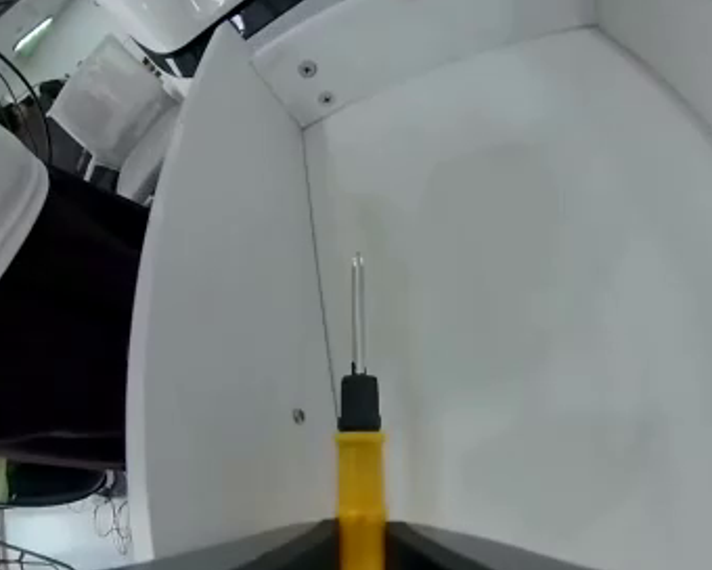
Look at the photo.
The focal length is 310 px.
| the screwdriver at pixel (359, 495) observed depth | 93 millimetres |
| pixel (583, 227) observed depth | 154 millimetres |
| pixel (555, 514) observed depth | 107 millimetres |
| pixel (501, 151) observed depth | 194 millimetres |
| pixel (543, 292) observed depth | 152 millimetres |
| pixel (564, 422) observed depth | 124 millimetres |
